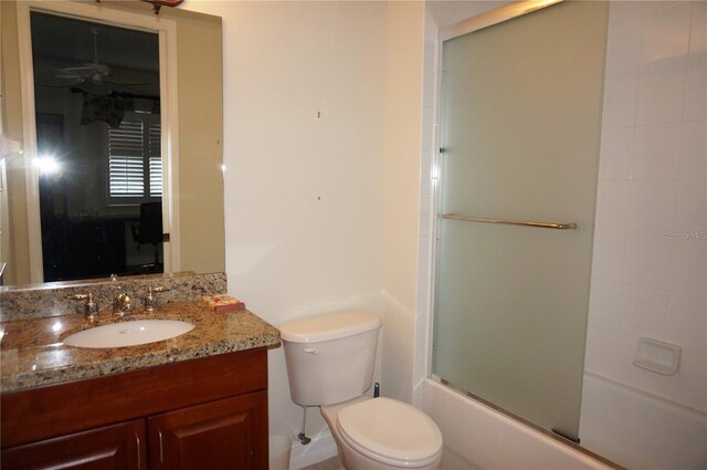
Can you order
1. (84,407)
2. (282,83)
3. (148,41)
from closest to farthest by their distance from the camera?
(84,407) → (148,41) → (282,83)

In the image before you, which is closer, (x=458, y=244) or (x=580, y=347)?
(x=580, y=347)

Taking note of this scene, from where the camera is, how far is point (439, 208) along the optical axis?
2.13 meters

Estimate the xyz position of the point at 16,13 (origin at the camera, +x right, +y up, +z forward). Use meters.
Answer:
(-1.05, 0.69, 1.36)

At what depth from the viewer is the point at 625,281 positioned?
1.91 meters

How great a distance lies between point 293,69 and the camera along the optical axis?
188cm

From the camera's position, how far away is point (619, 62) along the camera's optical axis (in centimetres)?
188

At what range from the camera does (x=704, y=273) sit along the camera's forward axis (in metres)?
1.69

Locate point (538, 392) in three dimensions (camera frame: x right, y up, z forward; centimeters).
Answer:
(79, -67, 187)

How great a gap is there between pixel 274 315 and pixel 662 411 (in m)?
1.69

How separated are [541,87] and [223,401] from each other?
167 centimetres

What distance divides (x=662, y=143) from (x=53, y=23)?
2.27 meters

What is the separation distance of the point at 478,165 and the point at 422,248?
46cm

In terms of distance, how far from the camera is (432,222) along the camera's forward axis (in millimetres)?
2092

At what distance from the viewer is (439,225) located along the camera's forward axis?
2.14 metres

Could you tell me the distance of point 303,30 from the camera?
1894 mm

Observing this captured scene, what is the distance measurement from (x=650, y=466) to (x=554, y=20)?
1886 mm

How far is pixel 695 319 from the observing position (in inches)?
68.0

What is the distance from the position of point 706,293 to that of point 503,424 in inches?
36.8

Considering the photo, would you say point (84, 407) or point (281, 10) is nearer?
point (84, 407)

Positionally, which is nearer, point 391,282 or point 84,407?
point 84,407

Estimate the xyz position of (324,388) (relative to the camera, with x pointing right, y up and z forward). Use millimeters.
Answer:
(-121, -633, 1801)

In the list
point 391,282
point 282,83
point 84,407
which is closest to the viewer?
point 84,407
